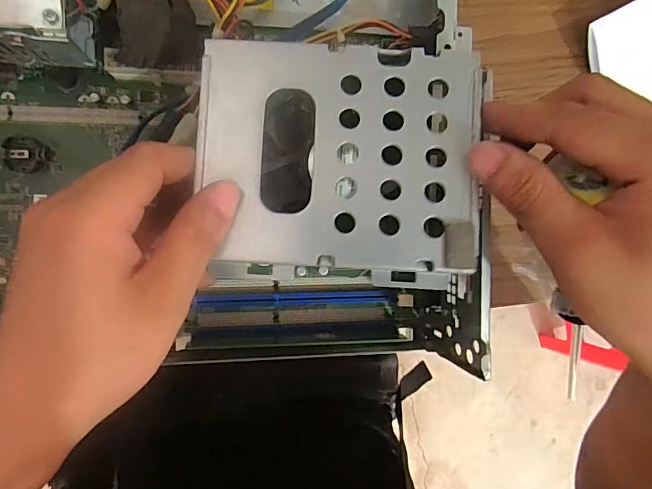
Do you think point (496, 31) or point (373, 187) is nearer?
point (373, 187)

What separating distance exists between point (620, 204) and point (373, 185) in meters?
0.093

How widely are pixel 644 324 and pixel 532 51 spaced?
0.753ft

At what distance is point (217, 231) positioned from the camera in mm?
187

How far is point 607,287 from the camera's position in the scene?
0.171 m

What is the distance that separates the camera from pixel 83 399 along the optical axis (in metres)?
0.158

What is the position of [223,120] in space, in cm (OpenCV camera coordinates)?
(-4.7, -5.6, 20.0)

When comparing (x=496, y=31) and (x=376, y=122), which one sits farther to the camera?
(x=496, y=31)

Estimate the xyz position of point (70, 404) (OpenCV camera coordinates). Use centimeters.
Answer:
(-9.0, 5.6, 15.4)

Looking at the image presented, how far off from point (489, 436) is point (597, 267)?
1.134m

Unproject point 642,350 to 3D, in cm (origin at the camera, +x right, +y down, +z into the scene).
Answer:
(11.9, 4.0, 17.5)

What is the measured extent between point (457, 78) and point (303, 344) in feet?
0.599

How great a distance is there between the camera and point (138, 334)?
0.546 ft

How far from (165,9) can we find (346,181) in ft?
0.440

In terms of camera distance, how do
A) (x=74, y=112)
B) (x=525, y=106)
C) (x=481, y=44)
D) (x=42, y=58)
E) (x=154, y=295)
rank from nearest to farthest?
(x=154, y=295) → (x=525, y=106) → (x=42, y=58) → (x=74, y=112) → (x=481, y=44)

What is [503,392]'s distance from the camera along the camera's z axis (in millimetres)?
1135

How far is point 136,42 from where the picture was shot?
223mm

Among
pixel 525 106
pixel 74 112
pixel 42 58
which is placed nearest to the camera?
pixel 525 106

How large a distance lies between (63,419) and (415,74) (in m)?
0.198

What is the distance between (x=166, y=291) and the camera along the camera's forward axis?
171 mm

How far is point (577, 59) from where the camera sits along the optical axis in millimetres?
324

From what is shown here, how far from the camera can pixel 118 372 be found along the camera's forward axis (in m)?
0.165

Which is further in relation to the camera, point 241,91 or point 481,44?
point 481,44
